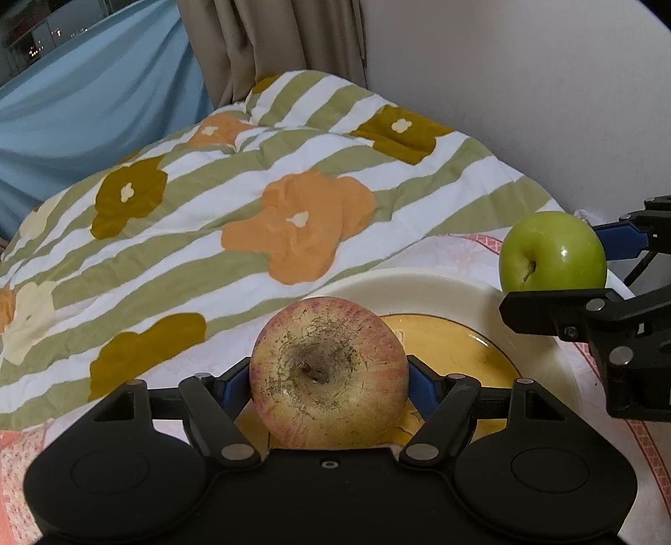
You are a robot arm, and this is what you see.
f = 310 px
front-most of the surface at [502, 152], the surface at [96, 223]:
the surface at [96, 223]
the surface at [71, 375] depth estimate:
423 mm
deeper of the surface at [370, 504] and the surface at [593, 295]:
the surface at [593, 295]
closer: the surface at [256, 156] or the surface at [583, 389]:
the surface at [583, 389]
distance the surface at [502, 152] to the surface at [583, 389]:
827 mm
